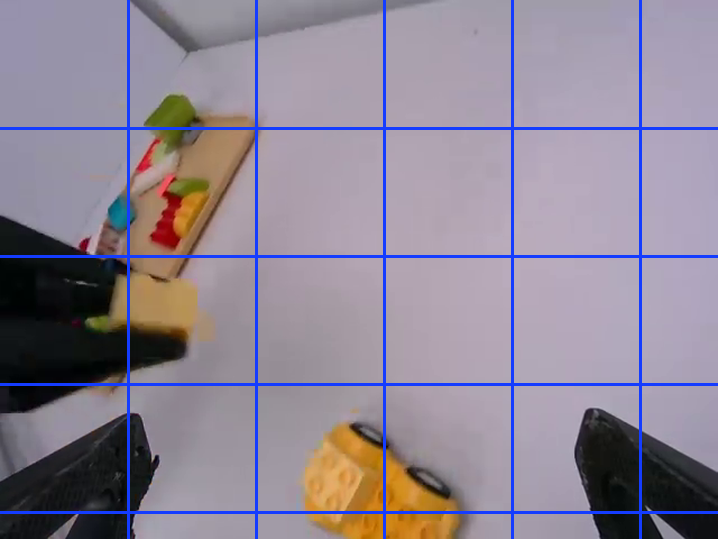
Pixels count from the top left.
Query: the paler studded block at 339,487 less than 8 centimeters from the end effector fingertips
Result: nope
